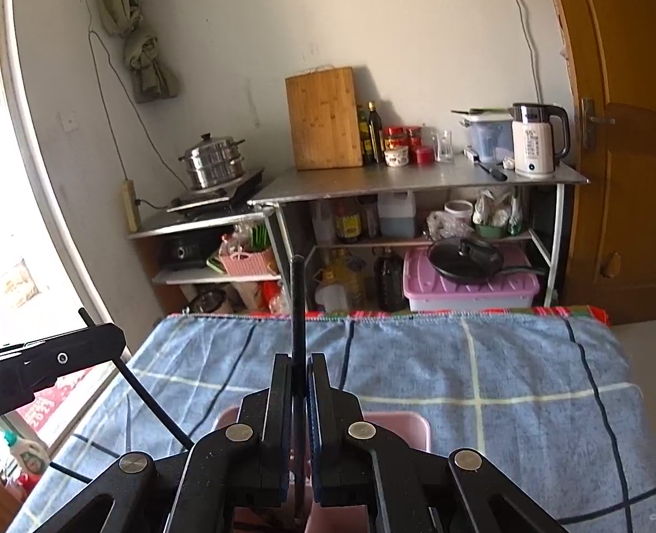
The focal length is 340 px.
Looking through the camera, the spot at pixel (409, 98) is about 1.3 m away.
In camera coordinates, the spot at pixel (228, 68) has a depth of 1.4 m.
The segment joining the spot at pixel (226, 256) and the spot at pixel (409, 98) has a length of 1.0 m.
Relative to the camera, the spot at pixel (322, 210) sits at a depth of 1.5 m.
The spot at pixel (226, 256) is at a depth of 1.3 m.
